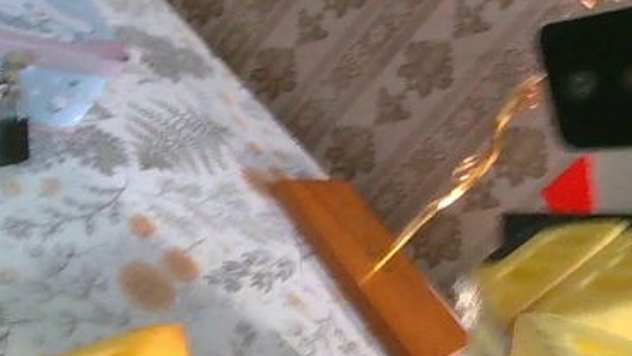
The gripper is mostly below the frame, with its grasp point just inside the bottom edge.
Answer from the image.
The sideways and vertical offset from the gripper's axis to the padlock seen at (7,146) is 21.0 cm left and 13.1 cm down.
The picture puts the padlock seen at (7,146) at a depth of 41.5 cm.
